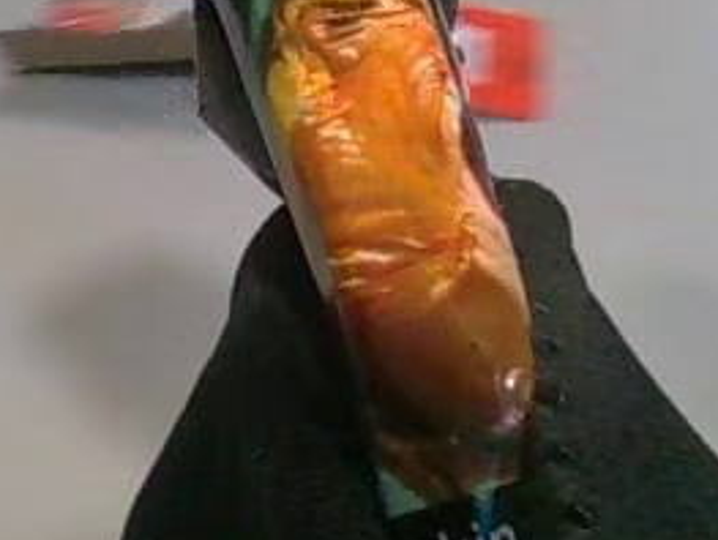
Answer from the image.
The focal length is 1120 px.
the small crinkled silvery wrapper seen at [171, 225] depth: Not in this picture
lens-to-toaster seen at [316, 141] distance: Toaster not visible
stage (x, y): Not visible
distance camera to the crumpled wrapper seen at [323, 94]: 0.069 m
